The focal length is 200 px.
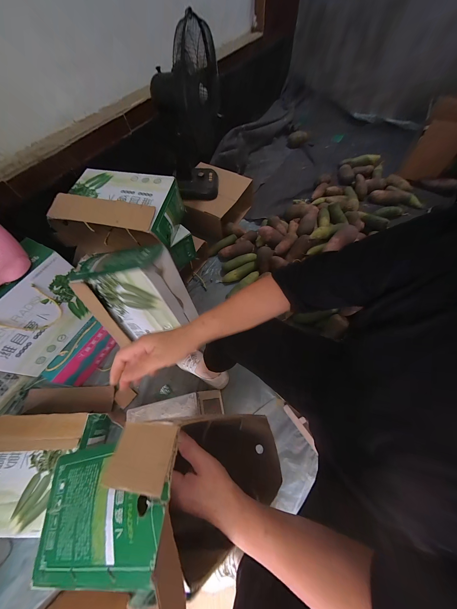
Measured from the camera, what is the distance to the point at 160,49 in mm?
687

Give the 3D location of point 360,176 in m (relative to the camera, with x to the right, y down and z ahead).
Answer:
(0.804, -0.782, 1.225)

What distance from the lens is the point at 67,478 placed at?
0.299m

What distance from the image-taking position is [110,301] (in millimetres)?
588

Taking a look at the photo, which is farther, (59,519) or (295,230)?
(295,230)

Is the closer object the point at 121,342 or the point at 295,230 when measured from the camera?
the point at 121,342

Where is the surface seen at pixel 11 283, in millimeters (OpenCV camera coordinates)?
(-591, -56, 545)

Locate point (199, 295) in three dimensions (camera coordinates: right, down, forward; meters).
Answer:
(-0.135, -0.041, 0.925)

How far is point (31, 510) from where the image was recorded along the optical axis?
521 mm

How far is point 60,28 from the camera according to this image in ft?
2.260

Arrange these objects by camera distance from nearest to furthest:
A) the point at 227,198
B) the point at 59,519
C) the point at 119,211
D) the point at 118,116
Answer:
1. the point at 59,519
2. the point at 119,211
3. the point at 118,116
4. the point at 227,198

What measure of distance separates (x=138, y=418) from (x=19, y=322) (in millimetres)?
446

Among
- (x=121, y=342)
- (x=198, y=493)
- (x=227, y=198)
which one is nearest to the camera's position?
(x=198, y=493)

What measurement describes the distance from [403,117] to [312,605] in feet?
8.293

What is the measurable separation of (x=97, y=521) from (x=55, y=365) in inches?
26.13

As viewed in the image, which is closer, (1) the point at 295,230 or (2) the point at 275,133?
(1) the point at 295,230

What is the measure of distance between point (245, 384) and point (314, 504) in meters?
0.401

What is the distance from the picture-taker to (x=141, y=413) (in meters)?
0.634

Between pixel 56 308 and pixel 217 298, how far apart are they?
0.582 meters

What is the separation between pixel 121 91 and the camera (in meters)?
0.858

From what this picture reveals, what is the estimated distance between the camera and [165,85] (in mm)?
689

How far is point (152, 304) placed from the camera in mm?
568

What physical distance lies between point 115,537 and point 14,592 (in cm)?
71.9
